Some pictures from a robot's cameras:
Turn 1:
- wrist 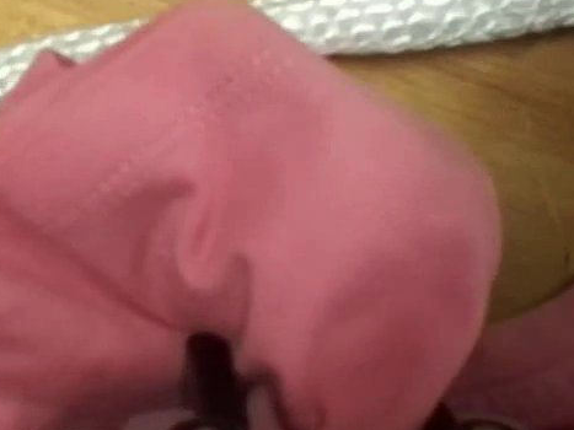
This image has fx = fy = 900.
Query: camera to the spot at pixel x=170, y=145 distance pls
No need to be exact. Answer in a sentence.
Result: The depth is 156 millimeters.
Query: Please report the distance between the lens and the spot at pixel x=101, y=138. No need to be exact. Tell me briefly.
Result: Close to 158 millimeters.
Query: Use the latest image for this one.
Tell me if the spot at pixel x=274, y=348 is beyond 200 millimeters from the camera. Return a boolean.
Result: false
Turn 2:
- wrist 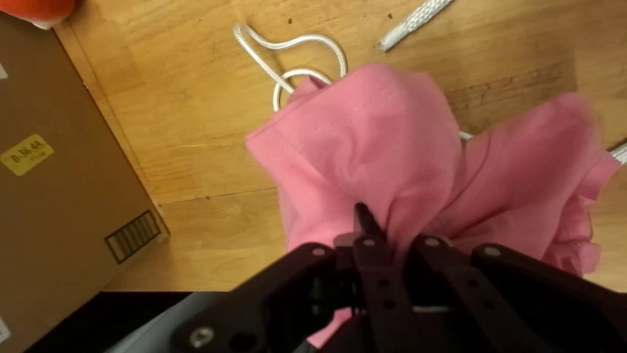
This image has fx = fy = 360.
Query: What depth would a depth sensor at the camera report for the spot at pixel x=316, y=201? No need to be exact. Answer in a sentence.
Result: The spot at pixel x=316, y=201 sits about 180 millimeters away.
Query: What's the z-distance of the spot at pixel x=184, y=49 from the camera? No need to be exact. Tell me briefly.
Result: About 387 millimeters from the camera.
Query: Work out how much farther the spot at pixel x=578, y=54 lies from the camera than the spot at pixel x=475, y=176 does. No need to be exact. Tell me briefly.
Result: About 106 millimeters.
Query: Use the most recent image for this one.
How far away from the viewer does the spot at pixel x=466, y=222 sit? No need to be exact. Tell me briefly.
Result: Maybe 165 millimeters.
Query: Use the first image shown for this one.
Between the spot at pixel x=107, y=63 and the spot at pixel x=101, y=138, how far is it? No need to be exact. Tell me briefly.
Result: 14 millimeters
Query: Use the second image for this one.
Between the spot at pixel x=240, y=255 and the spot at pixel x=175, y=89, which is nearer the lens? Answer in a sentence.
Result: It looks like the spot at pixel x=175, y=89 is nearer.
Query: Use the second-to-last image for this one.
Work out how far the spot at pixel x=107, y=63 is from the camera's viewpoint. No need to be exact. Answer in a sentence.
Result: That's 160 millimeters.
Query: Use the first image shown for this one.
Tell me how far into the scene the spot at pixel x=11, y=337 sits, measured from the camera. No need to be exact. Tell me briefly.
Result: 158 millimeters or so.
